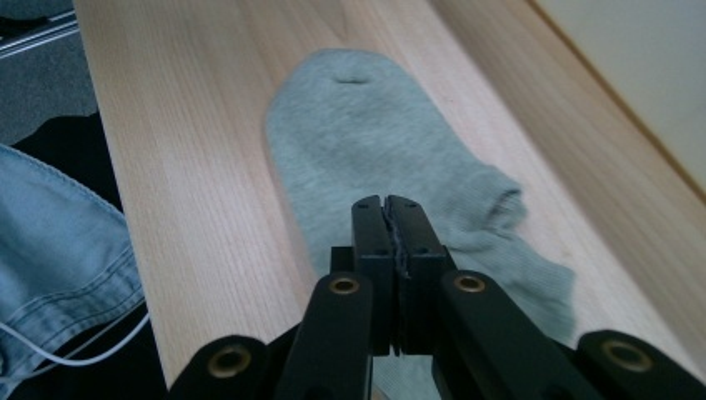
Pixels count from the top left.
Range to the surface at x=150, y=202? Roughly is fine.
16 cm
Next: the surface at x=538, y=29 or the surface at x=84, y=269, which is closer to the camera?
the surface at x=538, y=29
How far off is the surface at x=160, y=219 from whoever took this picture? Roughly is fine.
16 cm
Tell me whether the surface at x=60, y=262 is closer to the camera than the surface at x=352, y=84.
no
